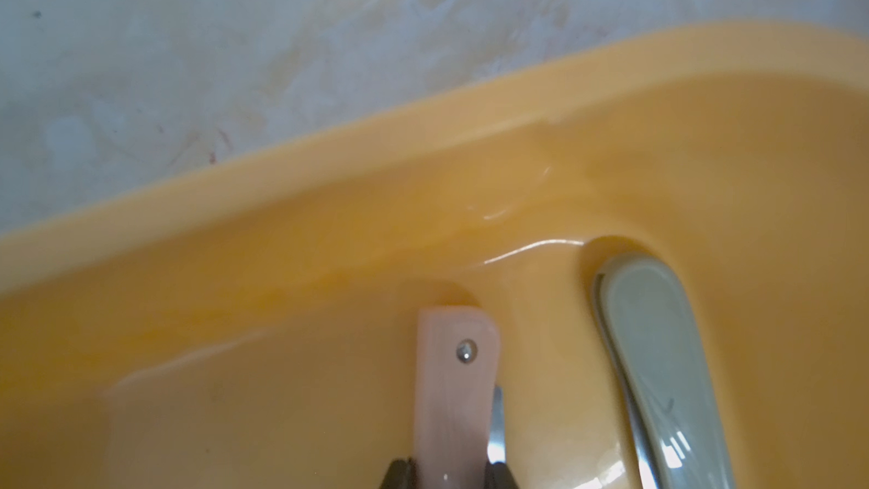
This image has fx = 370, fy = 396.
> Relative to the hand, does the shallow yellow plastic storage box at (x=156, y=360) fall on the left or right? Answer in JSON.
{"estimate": "left"}
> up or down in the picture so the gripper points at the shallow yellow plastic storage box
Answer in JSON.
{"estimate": "up"}
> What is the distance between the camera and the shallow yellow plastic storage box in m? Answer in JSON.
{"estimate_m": 0.088}
